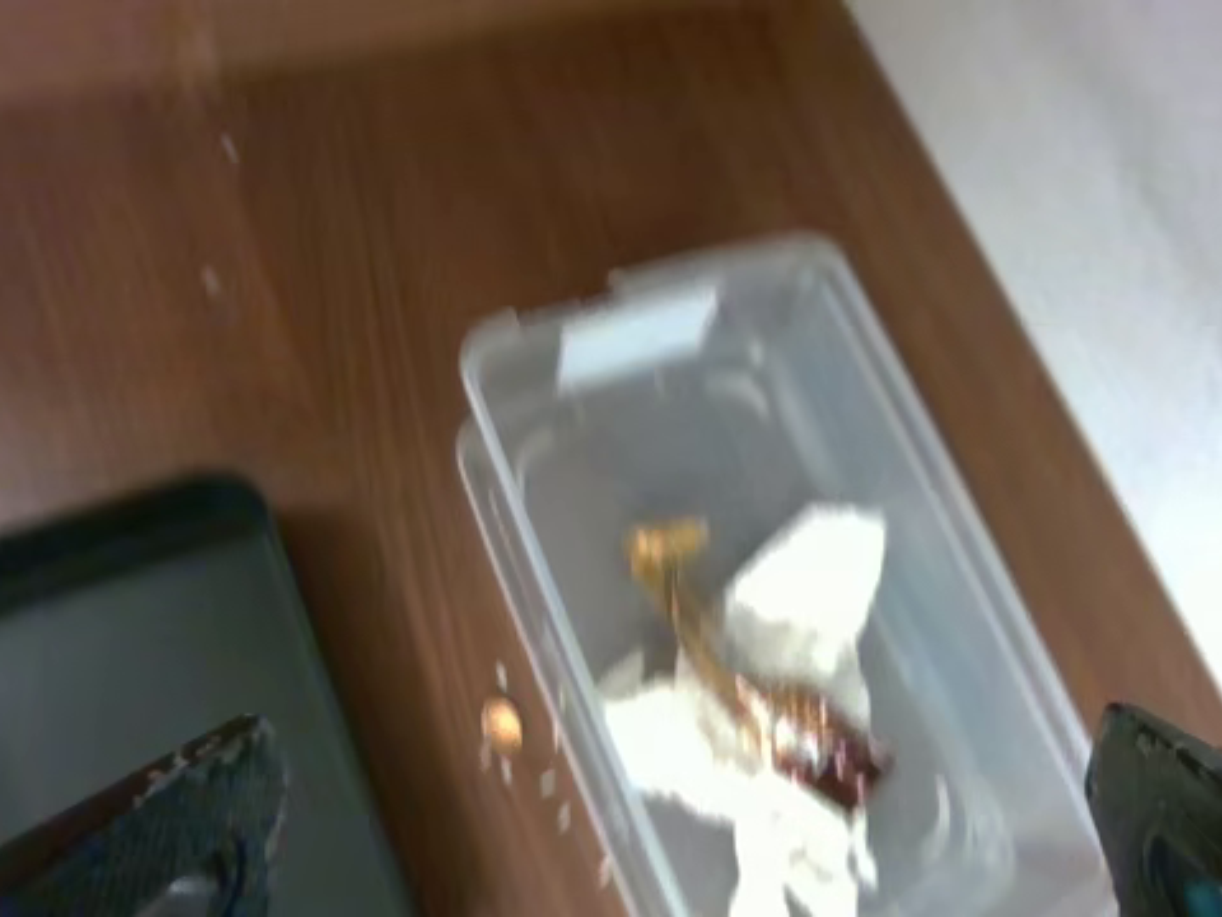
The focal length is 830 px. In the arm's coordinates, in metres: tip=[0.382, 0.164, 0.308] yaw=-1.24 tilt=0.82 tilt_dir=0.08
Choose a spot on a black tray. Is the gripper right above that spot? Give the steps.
Black tray: at (87, 638)
Spot straight below the gripper: (515, 747)
Offset right in the image ≈ -0.187 m
Offset up in the image ≈ 0.041 m
Image right, in the arm's axes = (cos(yaw), sin(yaw)) = (cos(-1.24), sin(-1.24)) = (0.325, -0.946)
Image up, in the arm's axes = (-sin(yaw), cos(yaw)) = (0.946, 0.325)
Move = offset right × image right + offset up × image up = -0.187 × (0.325, -0.946) + 0.041 × (0.946, 0.325) = (-0.022, 0.190) m
Goal = tip + move = (0.382, 0.164) + (-0.022, 0.190) = (0.360, 0.354) m
Length of the move = √((-0.022)² + 0.190²) = 0.191 m
Lined up (within 0.02 m)? 0.191 ≥ 0.02, so no
